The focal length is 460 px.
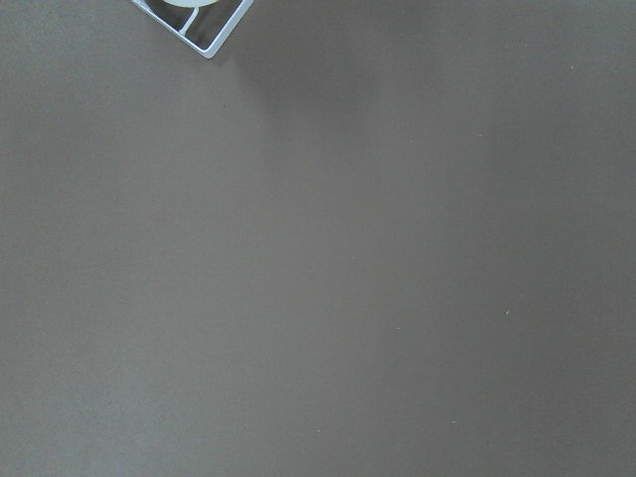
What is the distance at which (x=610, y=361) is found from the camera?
0.38 metres

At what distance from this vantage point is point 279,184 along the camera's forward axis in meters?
0.37

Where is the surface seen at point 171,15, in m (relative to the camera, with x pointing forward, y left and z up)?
(0.360, 0.115, 0.176)

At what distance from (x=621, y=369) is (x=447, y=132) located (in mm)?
240

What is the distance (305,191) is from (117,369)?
0.21m

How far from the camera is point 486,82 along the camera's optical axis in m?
0.37

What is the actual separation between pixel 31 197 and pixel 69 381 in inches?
6.02

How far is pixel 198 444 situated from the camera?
38.0cm

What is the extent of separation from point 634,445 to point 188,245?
40.2 cm

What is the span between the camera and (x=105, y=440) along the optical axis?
0.38 m

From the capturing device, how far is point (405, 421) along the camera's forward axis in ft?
1.24

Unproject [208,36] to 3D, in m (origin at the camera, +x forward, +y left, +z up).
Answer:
(0.364, 0.087, 0.161)

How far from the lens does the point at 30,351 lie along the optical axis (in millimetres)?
377

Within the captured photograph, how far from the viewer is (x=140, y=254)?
37.4cm

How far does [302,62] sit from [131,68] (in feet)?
0.45

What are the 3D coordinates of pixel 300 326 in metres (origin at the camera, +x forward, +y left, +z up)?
(0.376, 0.015, -0.069)

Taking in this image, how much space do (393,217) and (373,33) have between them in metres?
0.15

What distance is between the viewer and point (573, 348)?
0.38 metres
